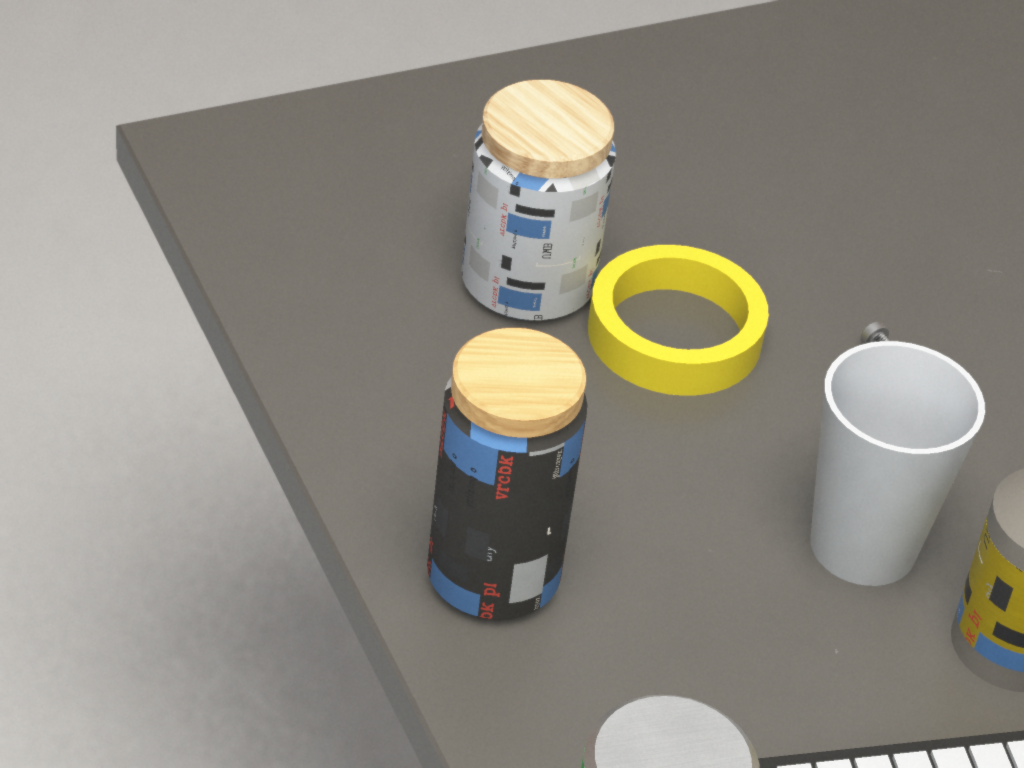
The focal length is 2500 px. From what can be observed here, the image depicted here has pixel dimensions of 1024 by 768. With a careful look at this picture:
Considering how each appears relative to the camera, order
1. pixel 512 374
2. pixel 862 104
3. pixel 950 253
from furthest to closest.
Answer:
pixel 862 104, pixel 950 253, pixel 512 374

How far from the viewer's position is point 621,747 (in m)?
1.041

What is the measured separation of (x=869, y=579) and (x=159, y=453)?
1.012 metres

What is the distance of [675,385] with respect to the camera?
1.354 meters

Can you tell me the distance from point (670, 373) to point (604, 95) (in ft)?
0.873

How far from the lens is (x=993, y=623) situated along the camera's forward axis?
1.207 meters

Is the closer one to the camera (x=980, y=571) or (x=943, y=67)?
(x=980, y=571)

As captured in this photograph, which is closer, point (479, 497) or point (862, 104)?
point (479, 497)

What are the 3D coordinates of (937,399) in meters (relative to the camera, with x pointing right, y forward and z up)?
(0.213, 1.250, -0.008)

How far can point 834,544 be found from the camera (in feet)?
4.128

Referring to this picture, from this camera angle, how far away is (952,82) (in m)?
1.593

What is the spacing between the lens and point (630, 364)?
4.447 ft

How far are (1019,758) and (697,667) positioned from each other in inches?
6.27

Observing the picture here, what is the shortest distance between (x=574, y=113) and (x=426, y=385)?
166 millimetres

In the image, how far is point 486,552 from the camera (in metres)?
1.192

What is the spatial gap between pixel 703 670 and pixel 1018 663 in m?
0.153

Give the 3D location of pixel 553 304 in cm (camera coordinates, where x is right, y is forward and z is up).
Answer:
(2.3, 137.8, 4.4)

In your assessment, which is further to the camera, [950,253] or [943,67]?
[943,67]

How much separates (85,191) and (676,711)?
57.39 inches

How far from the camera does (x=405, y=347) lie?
1367mm

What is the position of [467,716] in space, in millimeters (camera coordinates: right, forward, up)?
(-21, 1186, -158)

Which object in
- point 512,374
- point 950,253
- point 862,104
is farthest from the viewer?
point 862,104

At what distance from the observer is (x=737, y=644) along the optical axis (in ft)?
4.048
